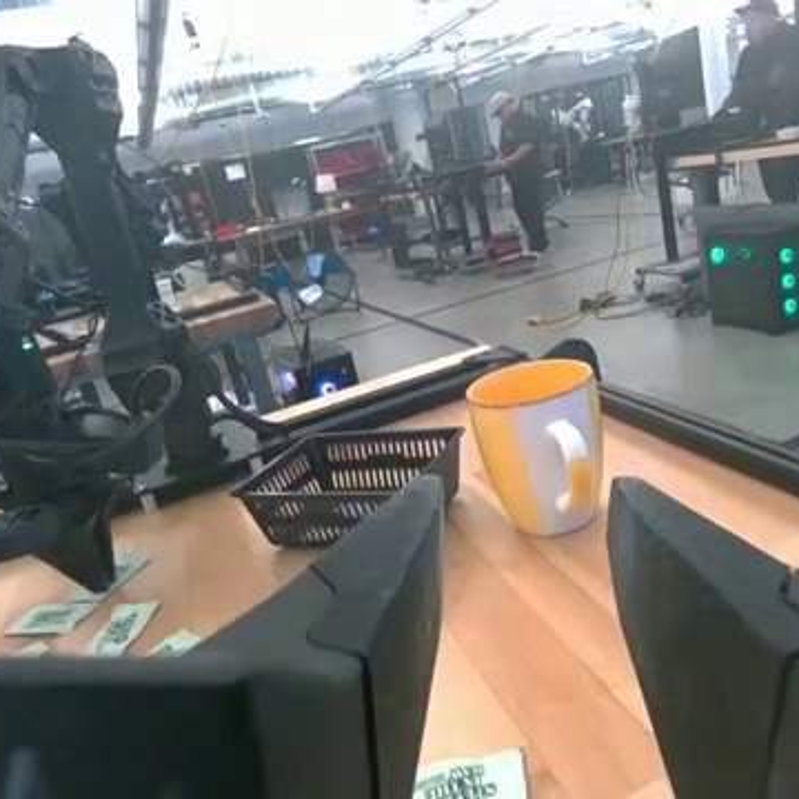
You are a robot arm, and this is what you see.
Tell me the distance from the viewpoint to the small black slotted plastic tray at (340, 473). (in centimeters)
63.5 cm
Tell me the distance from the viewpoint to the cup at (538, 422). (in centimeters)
45.0 cm
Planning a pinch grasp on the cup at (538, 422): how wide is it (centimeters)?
7.9 cm
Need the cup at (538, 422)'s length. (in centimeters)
12.4 cm
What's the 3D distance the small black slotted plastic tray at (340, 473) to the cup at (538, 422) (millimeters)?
246 mm
